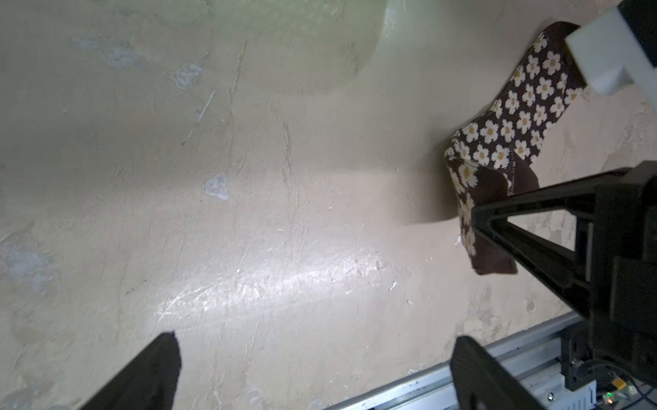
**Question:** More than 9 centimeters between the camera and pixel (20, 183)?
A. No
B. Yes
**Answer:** B. Yes

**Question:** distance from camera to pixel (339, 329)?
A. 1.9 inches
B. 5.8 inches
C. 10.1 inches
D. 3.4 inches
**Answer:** C. 10.1 inches

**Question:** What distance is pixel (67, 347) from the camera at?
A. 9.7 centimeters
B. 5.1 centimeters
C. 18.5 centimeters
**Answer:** C. 18.5 centimeters

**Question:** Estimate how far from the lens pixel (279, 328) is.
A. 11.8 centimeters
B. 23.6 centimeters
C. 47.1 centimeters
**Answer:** B. 23.6 centimeters

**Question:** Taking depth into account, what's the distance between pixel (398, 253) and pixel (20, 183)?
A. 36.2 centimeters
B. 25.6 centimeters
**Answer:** B. 25.6 centimeters

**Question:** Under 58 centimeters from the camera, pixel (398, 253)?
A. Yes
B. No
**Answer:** A. Yes

